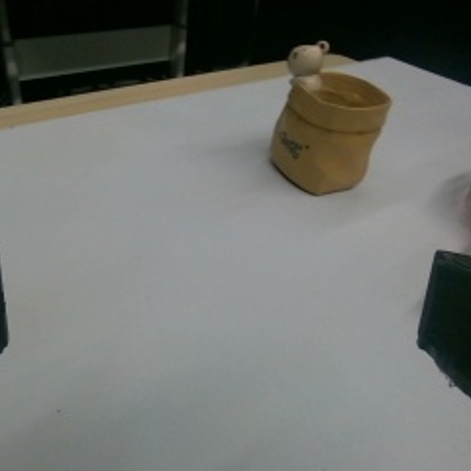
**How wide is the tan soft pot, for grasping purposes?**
about 75 mm

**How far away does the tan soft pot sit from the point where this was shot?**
about 310 mm

